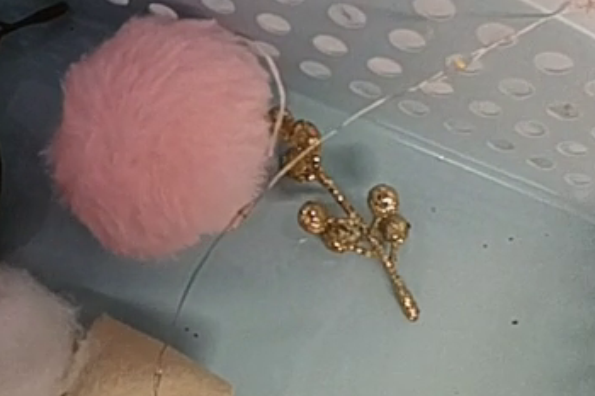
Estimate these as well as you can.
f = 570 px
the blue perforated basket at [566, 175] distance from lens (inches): 6
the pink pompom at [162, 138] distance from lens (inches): 5
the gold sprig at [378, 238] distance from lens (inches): 6
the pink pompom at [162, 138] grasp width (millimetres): 50
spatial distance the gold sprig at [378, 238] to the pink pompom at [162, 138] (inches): 3
